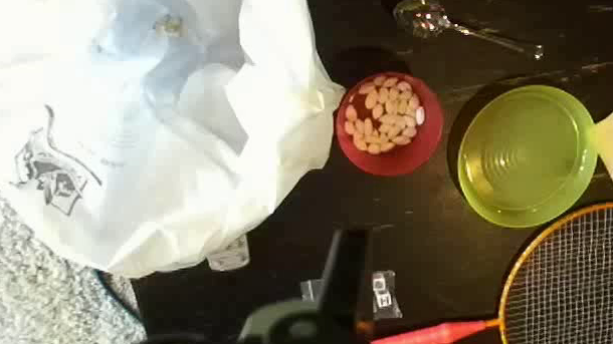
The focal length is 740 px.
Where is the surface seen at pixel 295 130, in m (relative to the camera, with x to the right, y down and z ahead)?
(-0.006, -0.028, 0.513)

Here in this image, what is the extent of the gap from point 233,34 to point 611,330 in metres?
0.715

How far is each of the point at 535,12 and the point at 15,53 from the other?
1.804 feet

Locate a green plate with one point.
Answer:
(527,154)

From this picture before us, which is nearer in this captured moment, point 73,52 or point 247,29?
point 247,29

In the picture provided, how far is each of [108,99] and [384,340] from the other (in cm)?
51.8

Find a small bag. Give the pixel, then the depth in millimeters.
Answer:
(386, 294), 937 millimeters

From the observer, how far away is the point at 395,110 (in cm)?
84.5

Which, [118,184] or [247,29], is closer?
[247,29]

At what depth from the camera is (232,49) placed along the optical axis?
0.592 metres

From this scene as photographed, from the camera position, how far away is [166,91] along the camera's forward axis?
0.613 metres

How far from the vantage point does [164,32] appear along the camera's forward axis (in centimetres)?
59.8

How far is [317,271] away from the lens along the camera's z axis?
91.8 cm

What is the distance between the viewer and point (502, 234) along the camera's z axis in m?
0.923

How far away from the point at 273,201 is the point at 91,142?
0.147 meters

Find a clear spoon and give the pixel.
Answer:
[464, 25]

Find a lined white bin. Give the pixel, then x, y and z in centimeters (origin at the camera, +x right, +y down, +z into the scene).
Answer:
[158, 76], at (-11.4, -7.5, 61.1)

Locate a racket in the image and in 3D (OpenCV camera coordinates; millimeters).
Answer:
(595,296), at (395, 172, 965)

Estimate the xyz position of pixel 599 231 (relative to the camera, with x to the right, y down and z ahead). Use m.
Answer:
(0.387, 0.079, 0.932)

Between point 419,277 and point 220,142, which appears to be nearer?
point 220,142

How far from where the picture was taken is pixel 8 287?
4.099 feet

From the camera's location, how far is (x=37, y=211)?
0.567 metres
